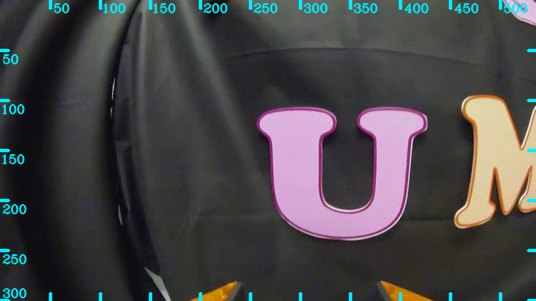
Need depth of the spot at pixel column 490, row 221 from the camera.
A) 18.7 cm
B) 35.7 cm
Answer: B
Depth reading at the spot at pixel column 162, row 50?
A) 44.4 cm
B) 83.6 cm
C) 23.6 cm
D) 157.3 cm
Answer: A
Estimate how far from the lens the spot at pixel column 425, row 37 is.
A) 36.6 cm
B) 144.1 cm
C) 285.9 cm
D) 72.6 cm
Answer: A
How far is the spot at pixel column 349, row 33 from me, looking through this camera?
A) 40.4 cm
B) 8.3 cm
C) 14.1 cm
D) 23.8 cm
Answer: A
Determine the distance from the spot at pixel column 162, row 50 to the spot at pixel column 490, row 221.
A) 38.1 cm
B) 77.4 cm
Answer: B
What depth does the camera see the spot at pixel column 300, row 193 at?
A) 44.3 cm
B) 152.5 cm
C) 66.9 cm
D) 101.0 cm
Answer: A
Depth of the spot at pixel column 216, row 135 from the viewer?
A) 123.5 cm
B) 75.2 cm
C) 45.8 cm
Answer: C
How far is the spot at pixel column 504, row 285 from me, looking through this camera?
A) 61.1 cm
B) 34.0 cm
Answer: B
